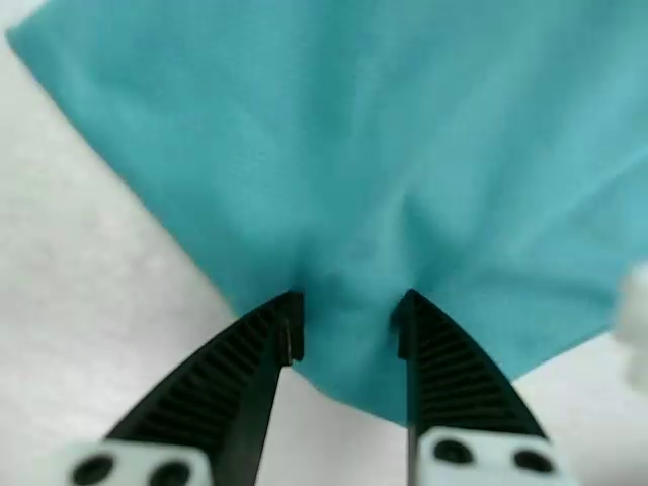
how far away is the teal shirt at pixel (405, 153) from the camera in this shot
Options: 13.2 centimeters | 22.6 centimeters
=> 13.2 centimeters
Determine whether the surface at (43, 185) is positioned at a distance of less than 25 centimeters from the camera.
Options: No | Yes
=> Yes
Give me the range from the camera to the surface at (116, 444).
Options: 7.5 centimeters | 14.0 centimeters
=> 7.5 centimeters
What distance is the surface at (236, 62) from the camera at?
Options: 39.5 centimeters | 12.5 centimeters | 22.2 centimeters | 7.0 centimeters
=> 12.5 centimeters
Camera distance of the surface at (2, 428)?
Options: 32.2 centimeters | 17.1 centimeters
=> 17.1 centimeters
